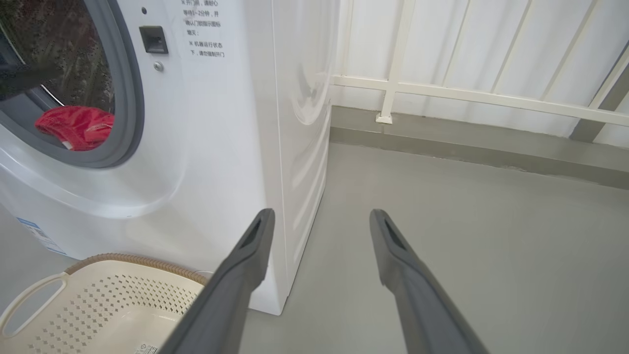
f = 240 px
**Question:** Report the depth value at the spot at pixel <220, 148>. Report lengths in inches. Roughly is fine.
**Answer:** ~9 in.

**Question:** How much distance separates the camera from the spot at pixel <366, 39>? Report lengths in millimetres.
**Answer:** ~879 mm.

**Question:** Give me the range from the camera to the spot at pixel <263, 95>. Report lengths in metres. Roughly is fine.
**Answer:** ~0.20 m.

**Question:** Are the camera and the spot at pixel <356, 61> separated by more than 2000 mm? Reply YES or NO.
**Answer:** NO.

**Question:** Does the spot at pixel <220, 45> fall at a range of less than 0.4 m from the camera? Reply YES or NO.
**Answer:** YES.

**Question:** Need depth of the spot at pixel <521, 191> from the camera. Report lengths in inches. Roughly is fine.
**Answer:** ~30 in.

